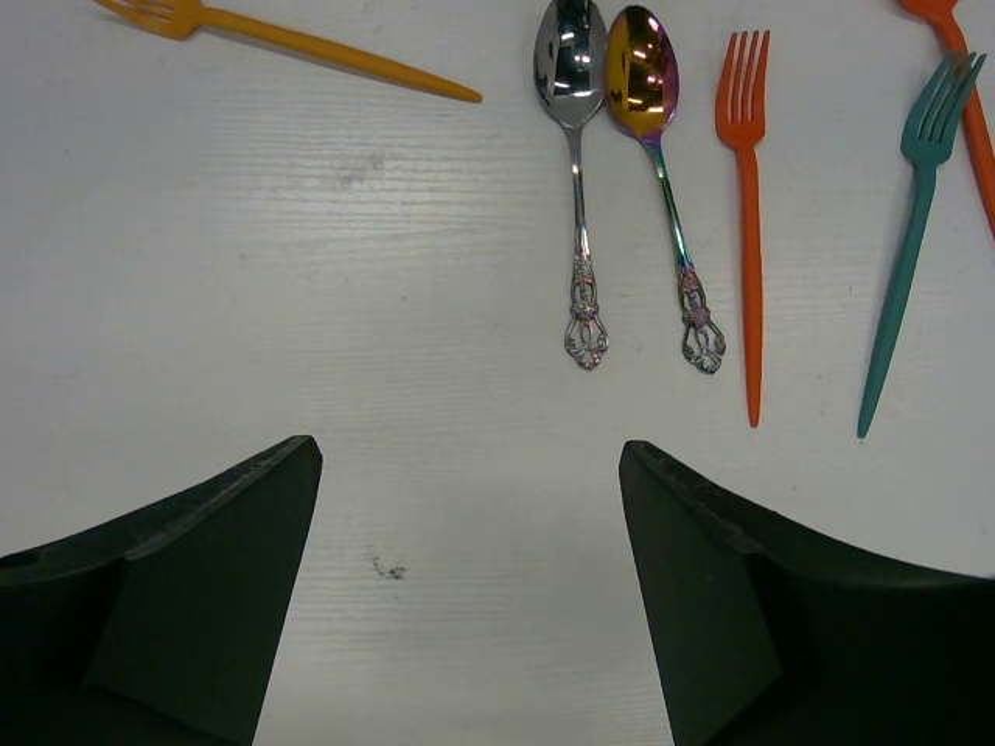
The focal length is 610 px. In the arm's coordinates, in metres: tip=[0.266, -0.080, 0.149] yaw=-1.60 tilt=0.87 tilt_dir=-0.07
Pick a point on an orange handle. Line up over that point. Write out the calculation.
Orange handle: at (743, 156)
Spot straight below the gripper: (464, 414)
Offset right in the image: about 0.128 m
Offset up in the image: about 0.121 m
Image right, in the arm's axes = (cos(yaw), sin(yaw)) = (cos(-1.60), sin(-1.60)) = (-0.029, -1.000)
Image up, in the arm's axes = (-sin(yaw), cos(yaw)) = (1.000, -0.029)
Move = offset right * image right + offset up * image up = 0.128 * (-0.029, -1.000) + 0.121 * (1.000, -0.029) = (0.117, -0.132) m
Goal = tip + move = (0.266, -0.080) + (0.117, -0.132) = (0.383, -0.212) m
Length of the move = sqrt(0.117^2 + (-0.132)^2) = 0.176 m
Lined up already (within 0.02 m)? 0.176 >= 0.02, so no
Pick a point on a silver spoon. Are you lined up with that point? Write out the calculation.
Silver spoon: at (571, 39)
Spot straight below the gripper: (464, 414)
Offset right in the image: about 0.043 m
Offset up in the image: about 0.161 m
Image right, in the arm's axes = (cos(yaw), sin(yaw)) = (cos(-1.60), sin(-1.60)) = (-0.029, -1.000)
Image up, in the arm's axes = (-sin(yaw), cos(yaw)) = (1.000, -0.029)
Move = offset right * image right + offset up * image up = 0.043 * (-0.029, -1.000) + 0.161 * (1.000, -0.029) = (0.160, -0.048) m
Goal = tip + move = (0.266, -0.080) + (0.160, -0.048) = (0.426, -0.128) m
Length of the move = sqrt(0.160^2 + (-0.048)^2) = 0.167 m
Lined up (within 0.02 m)? 0.167 >= 0.02, so no
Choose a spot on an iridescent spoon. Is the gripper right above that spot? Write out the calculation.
Iridescent spoon: at (644, 84)
Spot straight below the gripper: (464, 414)
Offset right in the image: about 0.077 m
Offset up in the image: about 0.144 m
Image right, in the arm's axes = (cos(yaw), sin(yaw)) = (cos(-1.60), sin(-1.60)) = (-0.029, -1.000)
Image up, in the arm's axes = (-sin(yaw), cos(yaw)) = (1.000, -0.029)
Move = offset right * image right + offset up * image up = 0.077 * (-0.029, -1.000) + 0.144 * (1.000, -0.029) = (0.142, -0.081) m
Goal = tip + move = (0.266, -0.080) + (0.142, -0.081) = (0.408, -0.161) m
Length of the move = sqrt(0.142^2 + (-0.081)^2) = 0.163 m
Lined up (within 0.02 m)? 0.163 >= 0.02, so no
